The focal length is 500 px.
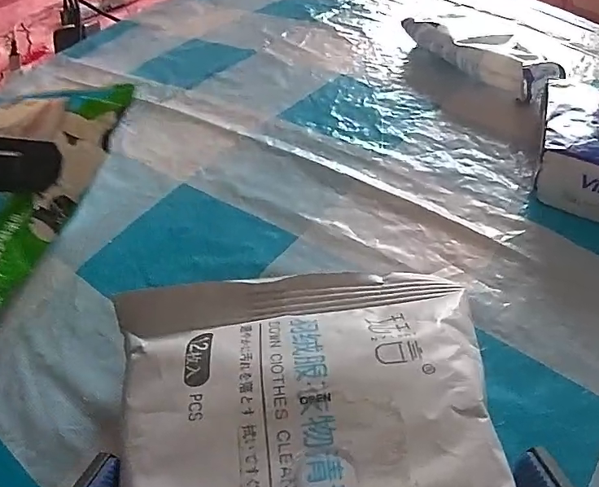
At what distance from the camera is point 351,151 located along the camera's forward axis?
20.1cm

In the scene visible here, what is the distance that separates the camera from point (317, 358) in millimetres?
110

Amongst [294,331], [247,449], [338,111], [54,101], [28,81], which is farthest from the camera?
[28,81]

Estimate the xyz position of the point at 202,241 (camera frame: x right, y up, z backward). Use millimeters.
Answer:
(-33, 1, -169)

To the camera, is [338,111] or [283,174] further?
[338,111]

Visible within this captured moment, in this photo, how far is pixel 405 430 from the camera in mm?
95

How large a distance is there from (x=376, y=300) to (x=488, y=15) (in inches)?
11.83

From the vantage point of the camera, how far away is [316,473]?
90 mm

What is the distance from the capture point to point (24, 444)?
11.8 cm

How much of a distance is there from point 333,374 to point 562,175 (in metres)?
0.12

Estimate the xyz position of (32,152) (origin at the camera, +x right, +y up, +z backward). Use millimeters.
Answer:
(-88, 33, -148)

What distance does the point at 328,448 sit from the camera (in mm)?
94

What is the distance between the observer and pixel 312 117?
22.1cm

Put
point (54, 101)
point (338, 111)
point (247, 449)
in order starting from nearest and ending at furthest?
point (247, 449) < point (54, 101) < point (338, 111)

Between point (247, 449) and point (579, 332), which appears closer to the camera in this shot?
point (247, 449)

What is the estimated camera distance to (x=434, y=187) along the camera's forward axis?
183 millimetres

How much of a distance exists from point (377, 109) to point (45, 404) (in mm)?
182

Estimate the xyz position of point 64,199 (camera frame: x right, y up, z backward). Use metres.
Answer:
(-0.084, 0.018, -0.166)

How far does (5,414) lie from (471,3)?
0.40 m

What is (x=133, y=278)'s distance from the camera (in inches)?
6.23

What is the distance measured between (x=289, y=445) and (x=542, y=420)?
0.07 m

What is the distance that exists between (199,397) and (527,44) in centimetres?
30.7

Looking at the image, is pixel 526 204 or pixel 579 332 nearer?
pixel 579 332
